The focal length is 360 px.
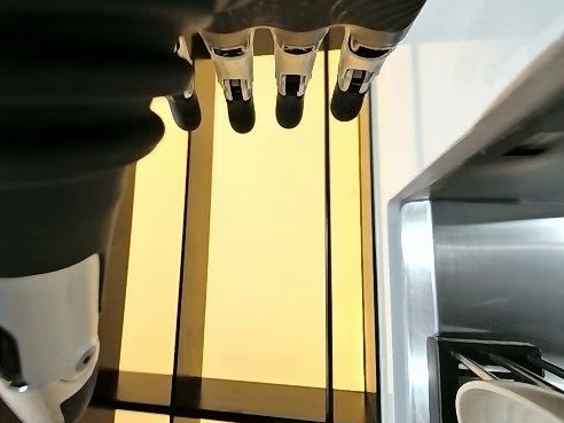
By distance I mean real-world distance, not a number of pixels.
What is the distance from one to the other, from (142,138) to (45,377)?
0.05m

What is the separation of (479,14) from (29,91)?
25.3 centimetres

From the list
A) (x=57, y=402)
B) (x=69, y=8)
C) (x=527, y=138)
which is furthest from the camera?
(x=527, y=138)

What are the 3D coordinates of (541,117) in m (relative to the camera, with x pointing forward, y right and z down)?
(0.162, 0.104, -0.038)

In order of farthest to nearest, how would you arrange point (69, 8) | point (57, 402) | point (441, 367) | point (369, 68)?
point (441, 367) → point (369, 68) → point (57, 402) → point (69, 8)

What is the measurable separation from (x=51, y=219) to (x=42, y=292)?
1.6 cm

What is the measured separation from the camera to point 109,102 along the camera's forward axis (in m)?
0.05

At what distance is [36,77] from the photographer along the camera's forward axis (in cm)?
4.2

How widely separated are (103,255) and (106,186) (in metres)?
0.02

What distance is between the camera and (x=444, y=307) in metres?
0.39

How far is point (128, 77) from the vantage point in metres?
0.05

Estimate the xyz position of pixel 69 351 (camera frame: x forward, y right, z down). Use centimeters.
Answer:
(7.0, -4.4, 2.9)

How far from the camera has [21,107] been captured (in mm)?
43

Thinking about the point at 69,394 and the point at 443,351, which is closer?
the point at 69,394

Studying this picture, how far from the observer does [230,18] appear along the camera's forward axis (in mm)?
83

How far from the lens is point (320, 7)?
0.08 meters

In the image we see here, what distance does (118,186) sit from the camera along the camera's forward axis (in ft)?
0.21

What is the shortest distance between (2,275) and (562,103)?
18.6 centimetres

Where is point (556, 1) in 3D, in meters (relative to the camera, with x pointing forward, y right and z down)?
(0.156, 0.105, -0.081)

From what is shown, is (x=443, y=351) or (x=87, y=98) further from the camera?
(x=443, y=351)

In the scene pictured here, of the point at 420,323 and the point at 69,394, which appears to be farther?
the point at 420,323

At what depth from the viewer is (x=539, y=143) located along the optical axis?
18.9 cm
